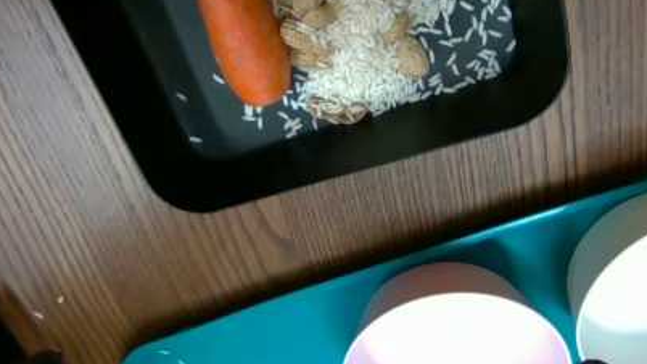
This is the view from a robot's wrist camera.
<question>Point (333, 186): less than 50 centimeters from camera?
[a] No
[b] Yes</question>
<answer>[b]</answer>
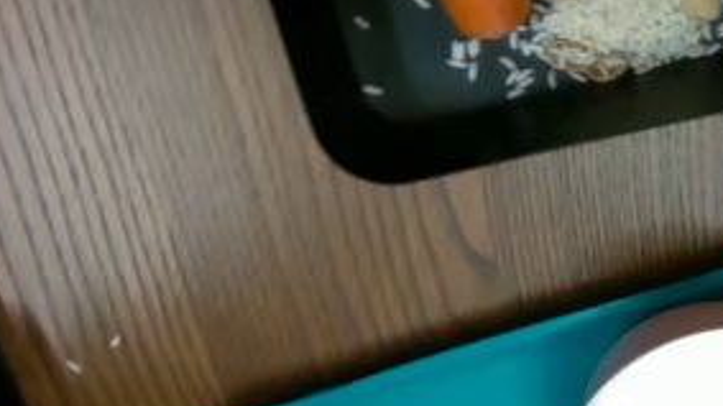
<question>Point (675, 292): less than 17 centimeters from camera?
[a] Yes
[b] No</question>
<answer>[b]</answer>
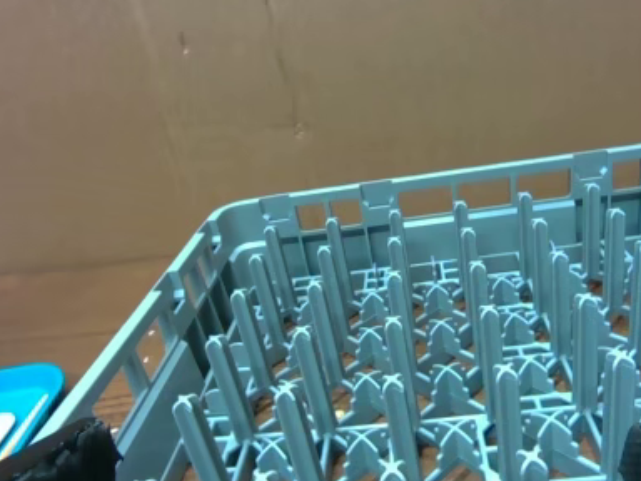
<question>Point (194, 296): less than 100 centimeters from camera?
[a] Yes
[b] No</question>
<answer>[a]</answer>
